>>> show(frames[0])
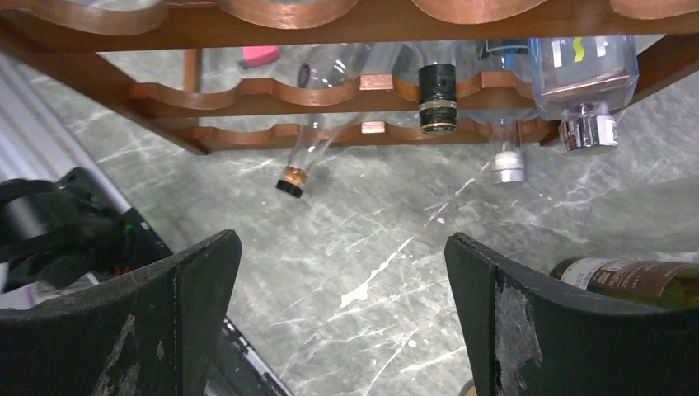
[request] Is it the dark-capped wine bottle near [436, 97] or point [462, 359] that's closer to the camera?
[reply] dark-capped wine bottle near [436, 97]
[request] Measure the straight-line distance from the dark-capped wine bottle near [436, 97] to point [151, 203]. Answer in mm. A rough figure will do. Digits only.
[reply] 354
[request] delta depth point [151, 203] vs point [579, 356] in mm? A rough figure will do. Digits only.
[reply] 367
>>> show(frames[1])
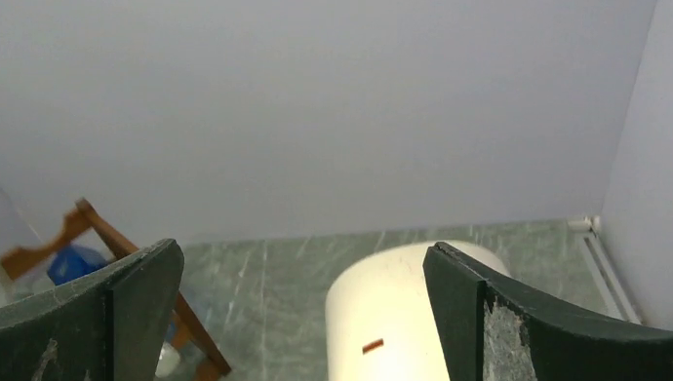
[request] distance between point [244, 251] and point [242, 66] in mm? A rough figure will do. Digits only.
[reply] 380
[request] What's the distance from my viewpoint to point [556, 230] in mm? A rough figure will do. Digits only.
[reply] 760
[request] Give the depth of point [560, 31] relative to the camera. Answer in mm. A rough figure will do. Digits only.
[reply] 584
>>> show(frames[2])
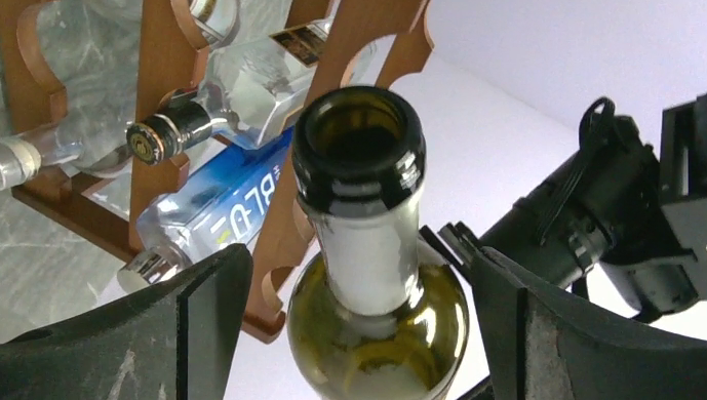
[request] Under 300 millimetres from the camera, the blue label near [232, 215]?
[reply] no
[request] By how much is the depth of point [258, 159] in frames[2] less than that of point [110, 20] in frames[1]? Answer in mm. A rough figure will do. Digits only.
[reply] 218
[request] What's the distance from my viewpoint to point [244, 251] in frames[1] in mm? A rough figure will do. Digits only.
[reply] 860
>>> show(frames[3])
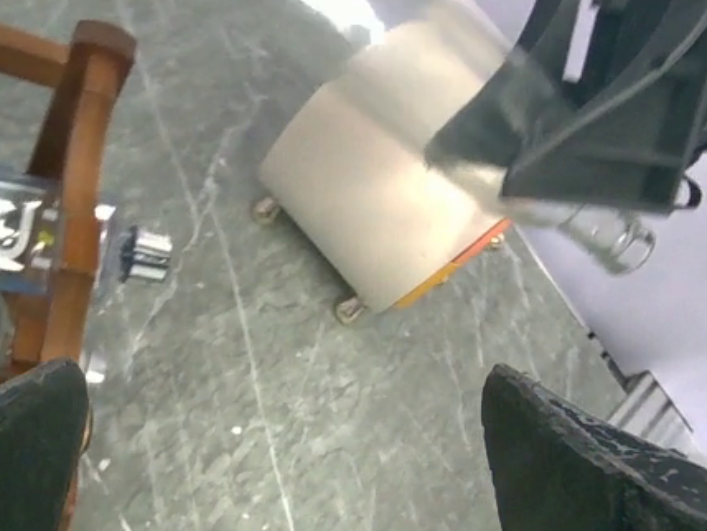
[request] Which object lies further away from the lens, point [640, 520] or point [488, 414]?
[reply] point [488, 414]
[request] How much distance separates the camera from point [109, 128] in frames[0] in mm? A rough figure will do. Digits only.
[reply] 442
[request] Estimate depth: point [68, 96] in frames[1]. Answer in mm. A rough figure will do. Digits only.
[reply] 723
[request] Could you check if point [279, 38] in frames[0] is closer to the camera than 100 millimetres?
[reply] no
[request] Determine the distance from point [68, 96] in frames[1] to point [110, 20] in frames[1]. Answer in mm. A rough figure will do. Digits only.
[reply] 182
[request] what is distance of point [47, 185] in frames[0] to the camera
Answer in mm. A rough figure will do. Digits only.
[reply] 315
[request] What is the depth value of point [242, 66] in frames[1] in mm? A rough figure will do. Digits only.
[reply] 659
